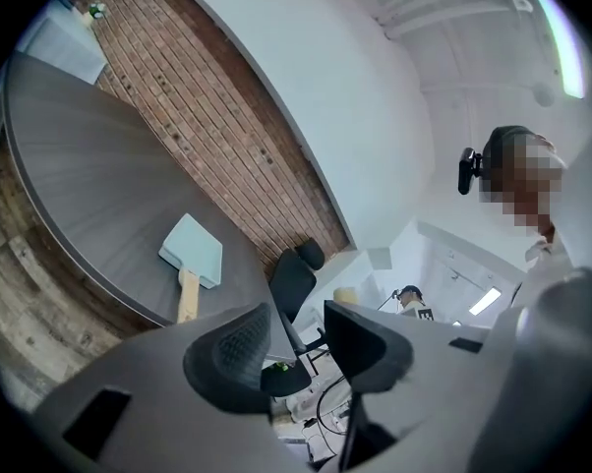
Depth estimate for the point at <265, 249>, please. Approx. 43.9in
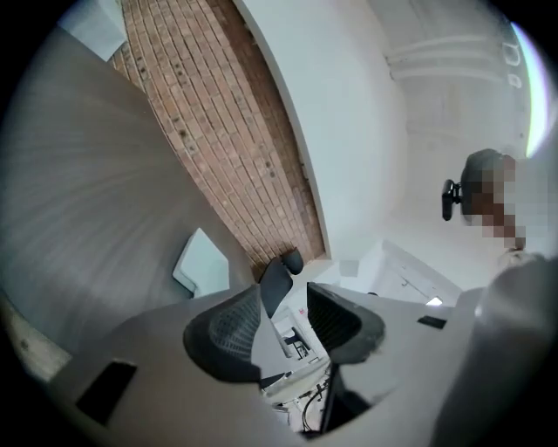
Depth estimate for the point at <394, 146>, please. Approx. 41.5in
